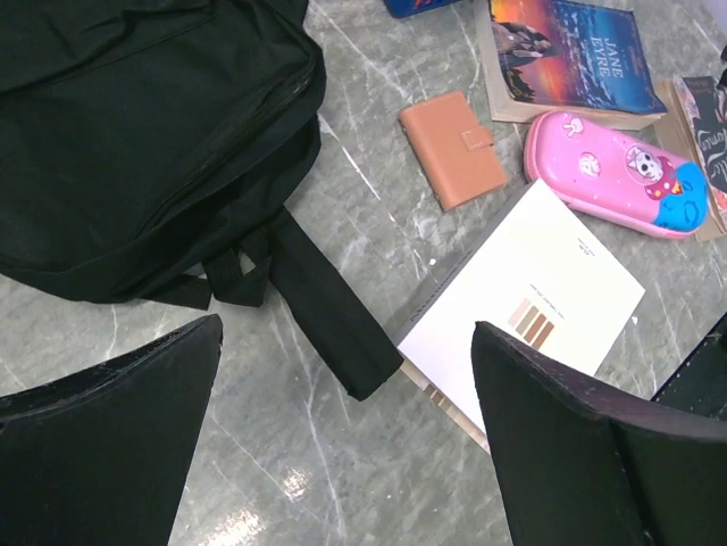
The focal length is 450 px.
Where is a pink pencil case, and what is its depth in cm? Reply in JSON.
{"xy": [609, 175], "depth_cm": 45.5}
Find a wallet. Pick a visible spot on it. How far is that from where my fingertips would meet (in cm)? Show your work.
Where the fingertips would meet: pixel (344, 328), depth ~ 14.9 cm
Wallet: pixel (450, 142), depth ~ 43.0 cm
Ahead = object depth - fingertip depth = 43.0 - 14.9 = 28.1 cm
Right of the fingertips ~ 9.2 cm
Down from the fingertips ~ -14.7 cm
Straight-line distance = sqrt(ahead**2 + right**2 + down**2) = sqrt(28.1**2 + 9.2**2 + (-14.7)**2) = 33.0 cm
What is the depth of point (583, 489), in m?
0.073
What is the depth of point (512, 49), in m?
0.467
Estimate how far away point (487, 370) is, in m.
0.128
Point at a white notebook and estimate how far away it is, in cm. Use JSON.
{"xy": [539, 278], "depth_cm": 40.2}
